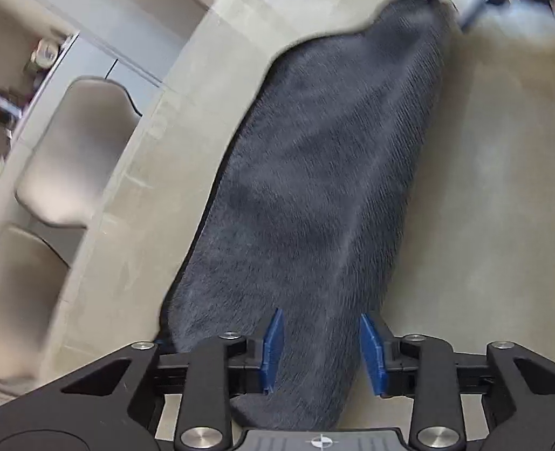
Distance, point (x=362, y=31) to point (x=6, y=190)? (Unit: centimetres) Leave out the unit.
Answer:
124.8
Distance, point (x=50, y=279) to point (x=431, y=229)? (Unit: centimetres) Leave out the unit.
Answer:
110.2
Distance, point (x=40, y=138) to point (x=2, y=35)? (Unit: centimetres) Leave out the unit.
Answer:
66.0
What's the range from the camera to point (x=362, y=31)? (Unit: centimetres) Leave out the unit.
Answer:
26.9
